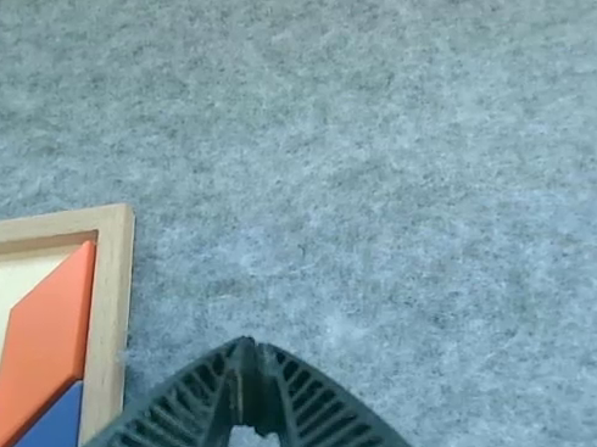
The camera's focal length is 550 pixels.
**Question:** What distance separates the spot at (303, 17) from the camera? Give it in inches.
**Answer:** About 9.8 in.

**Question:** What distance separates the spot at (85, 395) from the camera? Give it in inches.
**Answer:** About 6.5 in.

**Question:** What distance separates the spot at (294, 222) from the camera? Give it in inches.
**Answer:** About 7.7 in.

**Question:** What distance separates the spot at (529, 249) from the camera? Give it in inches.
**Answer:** About 7.0 in.

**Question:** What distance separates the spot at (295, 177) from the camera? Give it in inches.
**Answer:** About 8.1 in.

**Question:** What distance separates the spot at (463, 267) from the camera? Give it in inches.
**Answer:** About 7.0 in.

